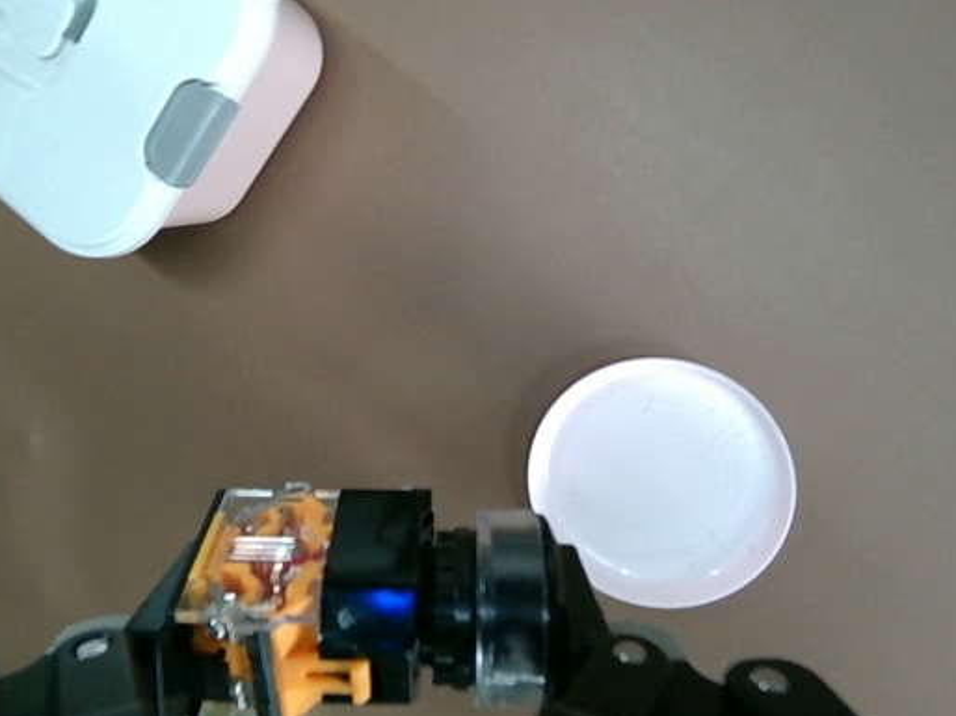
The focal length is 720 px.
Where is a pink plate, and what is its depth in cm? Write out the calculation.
Position in the image: (661, 480)
Edge pixels: (584, 375), (748, 582)
Apparent size = √((748 - 584)² + (582 - 375)²) = 264 px
Physical size ≈ 18.6 cm
Depth = focal length · physical size / apparent size = 720 · 18.6 / 264 = 50.7 cm
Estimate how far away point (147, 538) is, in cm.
66.6
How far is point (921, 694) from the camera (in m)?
0.50
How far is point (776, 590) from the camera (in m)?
0.52
